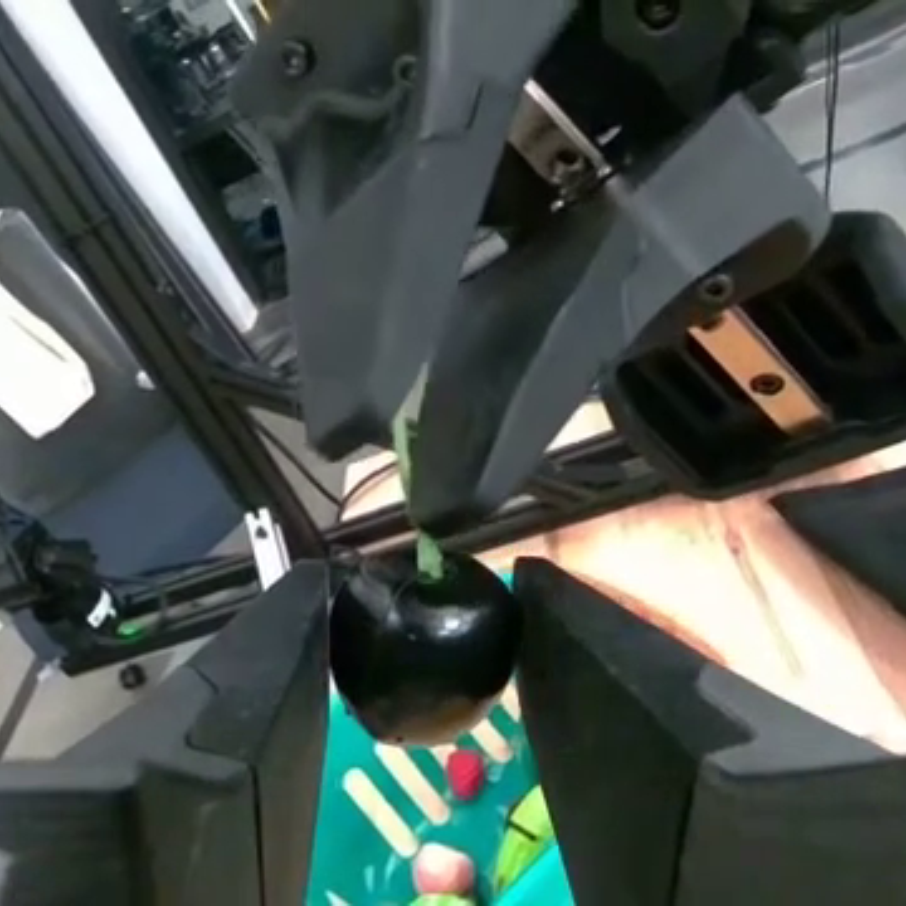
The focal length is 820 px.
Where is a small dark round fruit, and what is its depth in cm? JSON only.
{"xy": [424, 632], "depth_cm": 9.6}
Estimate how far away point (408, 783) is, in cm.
47.8
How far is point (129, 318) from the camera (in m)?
0.551
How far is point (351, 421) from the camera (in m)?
0.106
